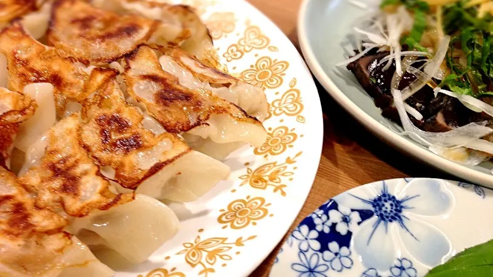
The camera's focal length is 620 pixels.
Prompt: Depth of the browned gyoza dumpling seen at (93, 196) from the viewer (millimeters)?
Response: Around 259 mm.

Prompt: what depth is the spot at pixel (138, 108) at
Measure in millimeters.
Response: Around 294 mm.

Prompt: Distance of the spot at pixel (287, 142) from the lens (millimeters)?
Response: Around 312 mm.

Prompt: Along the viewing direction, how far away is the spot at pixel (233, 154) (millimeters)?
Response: Around 314 mm.

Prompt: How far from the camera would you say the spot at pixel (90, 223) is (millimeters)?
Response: Around 263 mm.

